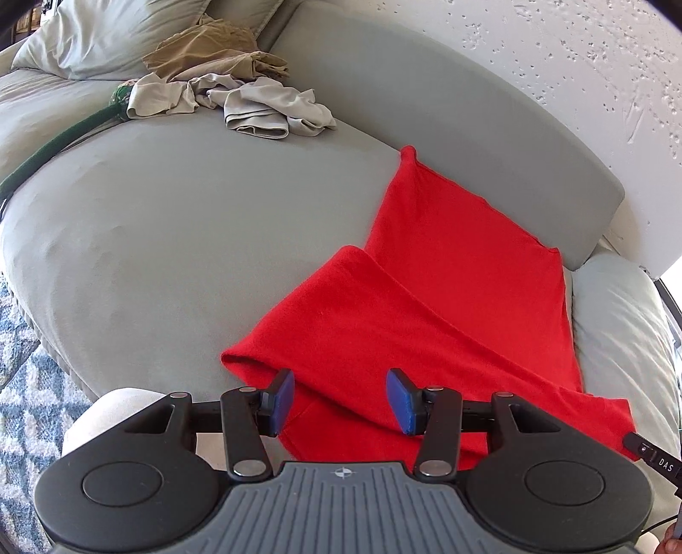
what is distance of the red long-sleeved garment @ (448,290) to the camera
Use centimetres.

34.7 cm

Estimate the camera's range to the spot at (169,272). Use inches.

8.5 in

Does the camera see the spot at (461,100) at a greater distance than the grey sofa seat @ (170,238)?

yes

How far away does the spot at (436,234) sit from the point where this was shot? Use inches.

16.2 in

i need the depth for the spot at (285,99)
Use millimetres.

425 mm

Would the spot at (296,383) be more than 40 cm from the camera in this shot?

no

